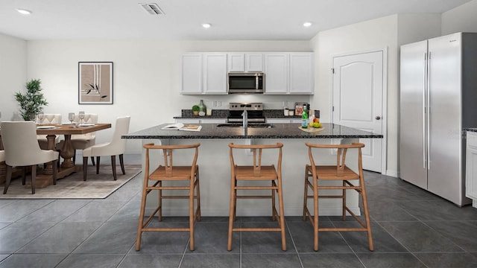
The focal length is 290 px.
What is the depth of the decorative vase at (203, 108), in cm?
606.2
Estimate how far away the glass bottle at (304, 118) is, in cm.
295.7
